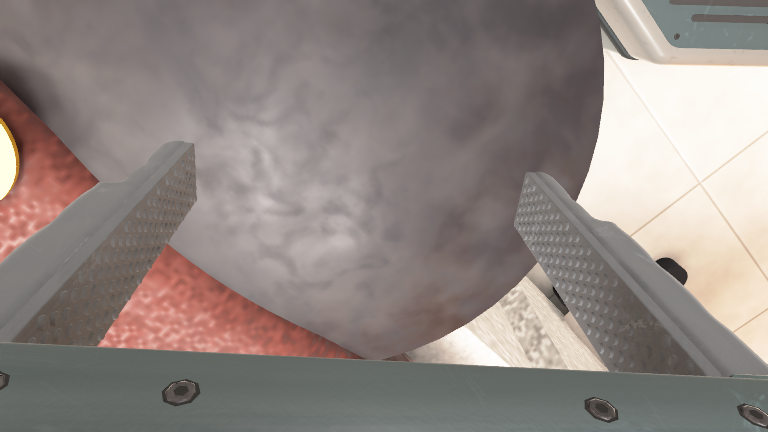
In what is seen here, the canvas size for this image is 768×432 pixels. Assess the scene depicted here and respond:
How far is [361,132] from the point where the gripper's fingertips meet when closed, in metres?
0.120

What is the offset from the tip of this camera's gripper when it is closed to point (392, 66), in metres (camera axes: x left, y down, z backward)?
(-0.014, -0.076, -0.098)

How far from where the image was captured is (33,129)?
0.319 metres

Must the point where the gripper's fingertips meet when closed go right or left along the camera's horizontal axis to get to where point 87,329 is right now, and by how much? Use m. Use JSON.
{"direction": "left", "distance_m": 0.059}

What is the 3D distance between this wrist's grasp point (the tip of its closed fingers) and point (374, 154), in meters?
0.123

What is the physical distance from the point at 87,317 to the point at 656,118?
118.7cm

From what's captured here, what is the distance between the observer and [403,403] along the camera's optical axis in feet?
0.235

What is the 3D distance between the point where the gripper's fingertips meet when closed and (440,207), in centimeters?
15.2

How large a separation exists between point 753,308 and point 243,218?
4.785ft

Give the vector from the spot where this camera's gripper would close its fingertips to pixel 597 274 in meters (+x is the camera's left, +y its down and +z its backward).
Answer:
(-0.069, 0.029, 0.061)

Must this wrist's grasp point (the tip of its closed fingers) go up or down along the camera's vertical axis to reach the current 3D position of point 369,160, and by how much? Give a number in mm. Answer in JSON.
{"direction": "up", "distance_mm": 23}

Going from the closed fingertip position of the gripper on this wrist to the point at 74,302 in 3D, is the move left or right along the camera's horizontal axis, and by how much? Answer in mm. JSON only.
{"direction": "left", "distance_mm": 58}

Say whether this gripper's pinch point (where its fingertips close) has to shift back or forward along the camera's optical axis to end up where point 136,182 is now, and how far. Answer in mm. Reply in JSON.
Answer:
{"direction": "back", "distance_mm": 53}

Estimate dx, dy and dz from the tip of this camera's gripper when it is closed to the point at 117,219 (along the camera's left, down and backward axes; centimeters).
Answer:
(6.0, 1.3, 7.4)

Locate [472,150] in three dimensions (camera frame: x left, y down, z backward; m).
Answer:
(-0.058, -0.043, -0.339)

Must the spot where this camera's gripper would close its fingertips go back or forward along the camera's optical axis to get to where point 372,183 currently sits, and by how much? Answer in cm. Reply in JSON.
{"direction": "forward", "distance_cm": 12.8}

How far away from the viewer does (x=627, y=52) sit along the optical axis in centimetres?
85.9

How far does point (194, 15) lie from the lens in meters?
0.290

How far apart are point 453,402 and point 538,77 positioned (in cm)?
29.9

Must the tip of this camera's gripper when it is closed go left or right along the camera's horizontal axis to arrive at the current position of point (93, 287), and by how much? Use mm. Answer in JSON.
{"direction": "left", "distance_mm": 58}
